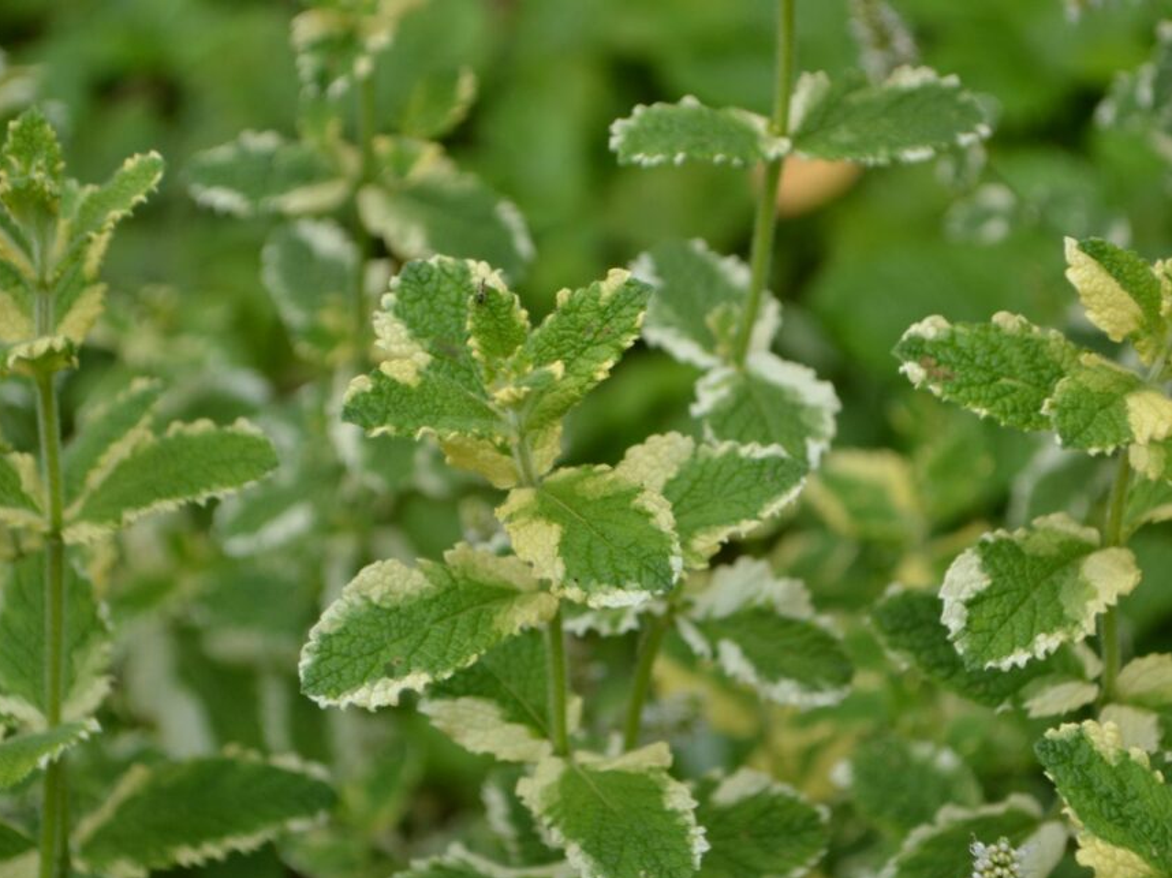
1. How wide does the green leaf located at x=197, y=813 measure, in cm? Tell me briefly.
2.0 centimeters or so.
2. From where this photo was taken, how far away is the green leaf located at x=197, y=813, in cm? Tell me briefly.
It's 48.7 centimeters away.
3. What's your best estimate of how long the green leaf located at x=197, y=813 is, in cm? Tell me briefly.
That's around 5.3 centimeters.
4. What's the 3D distance the hairy stem located at x=357, y=225 to the upright mint sprig located at x=1122, y=421, in cm? Tell me briefly.
Roughly 25.7 centimeters.
5. Is it the upright mint sprig located at x=1122, y=421 or the hairy stem located at x=357, y=225 that's farther from the camera? Tell me briefly.
The hairy stem, by depth.
